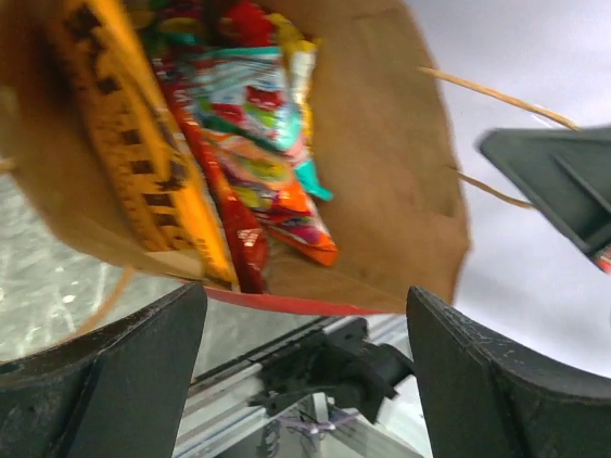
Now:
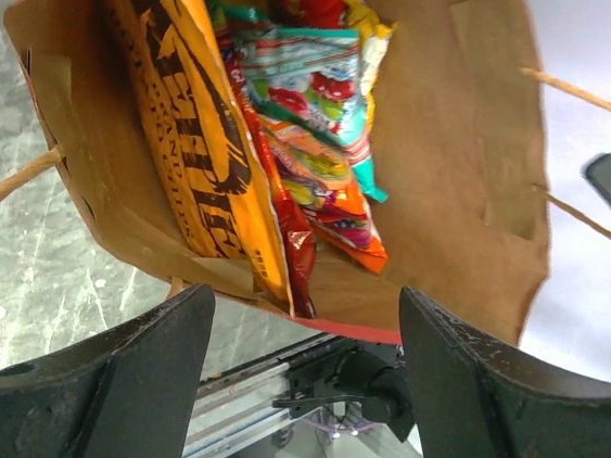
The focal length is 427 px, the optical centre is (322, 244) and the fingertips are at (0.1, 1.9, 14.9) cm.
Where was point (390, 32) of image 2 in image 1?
[313, 46]
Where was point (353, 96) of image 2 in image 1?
[284, 104]
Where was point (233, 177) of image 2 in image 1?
[174, 176]
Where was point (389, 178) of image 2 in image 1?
[332, 178]
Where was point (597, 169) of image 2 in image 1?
[487, 143]
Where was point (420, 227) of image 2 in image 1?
[363, 219]
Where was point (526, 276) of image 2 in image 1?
[454, 250]
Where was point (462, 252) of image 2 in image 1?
[401, 237]
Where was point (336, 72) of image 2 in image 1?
[265, 84]
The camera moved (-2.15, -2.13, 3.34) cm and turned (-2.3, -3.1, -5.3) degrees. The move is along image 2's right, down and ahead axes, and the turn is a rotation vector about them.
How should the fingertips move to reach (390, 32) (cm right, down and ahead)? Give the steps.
In image 1: (313, 46)
Lens distortion: small
Without the rotation = (313, 46) rotated by (2.3, 3.1, 5.3) degrees = (356, 26)
Disparity in x = 356 - 390 = -34 px
Pixels from centre = 356 - 322 = 34 px
Depth = (focal length × move right - pixels from centre × move ahead) / disparity = (427 × (-2.15) - 34 × 3.34) / (-34) = (-918.05 - 113.56) / (-34) = -1031.61 / (-34) = 30.3 cm
Right of the camera ≈ 4.9 cm
Down from the camera ≈ -15.3 cm
From the fingertips = (right, down, depth) - fingertips = (4.9, -15.3, 30.3) - (0.1, 1.9, 14.9) = (4.8, -17.2, 15.4) cm
Between the fingers? no
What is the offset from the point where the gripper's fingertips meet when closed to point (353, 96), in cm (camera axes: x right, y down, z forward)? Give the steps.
In image 1: (284, 104)
Lens distortion: small
Without the rotation = (284, 104) rotated by (2.3, 3.1, 5.3) degrees = (321, 83)
Disparity in x = 321 - 353 = -32 px
Pixels from centre = 321 - 322 = -1 px
Depth = (focal length × move right - pixels from centre × move ahead) / disparity = (427 × (-2.15) - (-1) × 3.34) / (-32) = (-918.05 - (-3.34)) / (-32) = -914.71 / (-32) = 28.6 cm
Right of the camera = (x - centre x) × depth / focal length = (353 - 322) × 28.6 / 427 = 2.1 cm
Down from the camera = (y - centre y) × depth / focal length = (96 - 244) × 28.6 / 427 = -9.9 cm
From the fingertips = (right, down, depth) - fingertips = (2.1, -9.9, 28.6) - (0.1, 1.9, 14.9) = (2.0, -11.8, 13.7) cm
Between the fingers? no
